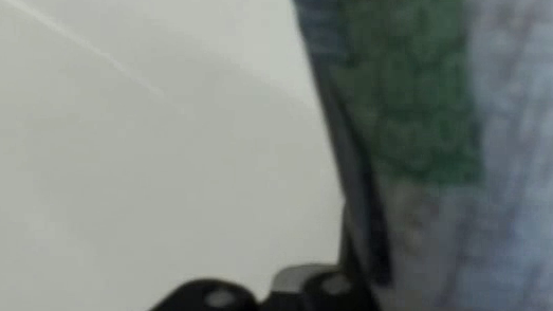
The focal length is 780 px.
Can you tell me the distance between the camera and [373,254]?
0.116m

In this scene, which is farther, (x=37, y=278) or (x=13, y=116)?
(x=13, y=116)

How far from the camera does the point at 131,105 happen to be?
0.913 feet

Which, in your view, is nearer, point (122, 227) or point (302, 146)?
point (302, 146)

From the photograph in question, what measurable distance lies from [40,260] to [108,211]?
3.3cm

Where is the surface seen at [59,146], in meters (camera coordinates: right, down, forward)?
(-0.082, -0.003, 0.290)

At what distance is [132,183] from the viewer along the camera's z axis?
267 mm

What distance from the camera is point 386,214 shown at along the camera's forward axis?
11.1 centimetres

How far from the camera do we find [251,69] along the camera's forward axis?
257 mm

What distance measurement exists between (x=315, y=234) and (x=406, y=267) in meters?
0.114

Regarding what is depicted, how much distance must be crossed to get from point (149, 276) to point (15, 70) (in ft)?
0.389

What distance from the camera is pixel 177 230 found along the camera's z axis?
0.251 m

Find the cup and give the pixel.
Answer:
(508, 47)

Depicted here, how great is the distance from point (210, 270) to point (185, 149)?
0.044 metres

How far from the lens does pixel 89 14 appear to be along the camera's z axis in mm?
304

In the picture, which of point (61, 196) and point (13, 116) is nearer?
point (61, 196)

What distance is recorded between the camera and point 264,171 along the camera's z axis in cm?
24.2

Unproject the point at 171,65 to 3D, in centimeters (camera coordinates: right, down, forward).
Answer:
(-3.7, -3.2, 27.4)
